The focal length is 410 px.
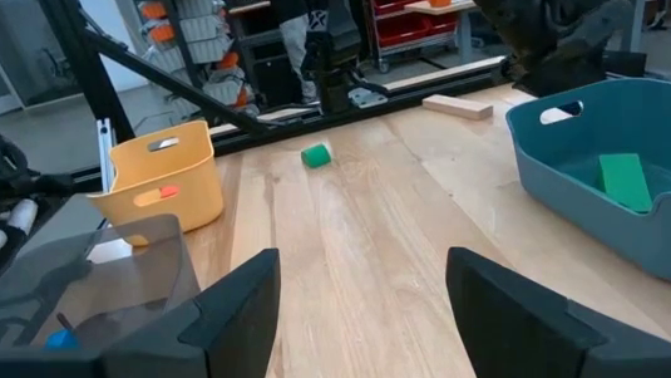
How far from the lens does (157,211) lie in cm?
43.5

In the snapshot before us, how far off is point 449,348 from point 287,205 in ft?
0.864

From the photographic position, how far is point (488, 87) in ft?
2.296

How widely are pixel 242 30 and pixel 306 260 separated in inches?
139.00

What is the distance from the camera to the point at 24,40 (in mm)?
4556

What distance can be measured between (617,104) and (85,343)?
530 mm

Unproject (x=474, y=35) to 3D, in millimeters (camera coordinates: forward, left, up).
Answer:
(2911, -987, 1088)

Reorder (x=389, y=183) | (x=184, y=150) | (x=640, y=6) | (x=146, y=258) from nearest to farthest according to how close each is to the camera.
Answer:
(x=146, y=258) < (x=389, y=183) < (x=184, y=150) < (x=640, y=6)

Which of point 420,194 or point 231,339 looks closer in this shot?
point 231,339

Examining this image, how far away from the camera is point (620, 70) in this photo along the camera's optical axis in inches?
103.11

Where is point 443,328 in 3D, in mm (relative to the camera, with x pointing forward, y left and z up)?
(277, -73, -95)

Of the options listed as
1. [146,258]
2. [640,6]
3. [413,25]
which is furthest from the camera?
[413,25]

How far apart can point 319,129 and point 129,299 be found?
412mm

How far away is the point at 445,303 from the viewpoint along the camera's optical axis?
0.296m

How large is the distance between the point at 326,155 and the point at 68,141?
410.3 centimetres

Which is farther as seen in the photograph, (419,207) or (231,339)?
(419,207)

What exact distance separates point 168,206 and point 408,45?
382.9 cm

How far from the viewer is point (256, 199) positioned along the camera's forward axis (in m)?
0.509

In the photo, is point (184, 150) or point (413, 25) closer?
point (184, 150)

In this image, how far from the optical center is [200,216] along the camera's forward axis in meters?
0.460

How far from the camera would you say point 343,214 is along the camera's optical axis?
43.3 cm

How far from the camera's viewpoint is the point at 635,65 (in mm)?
2592

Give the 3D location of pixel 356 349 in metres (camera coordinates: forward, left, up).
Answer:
(0.275, -0.014, -0.109)
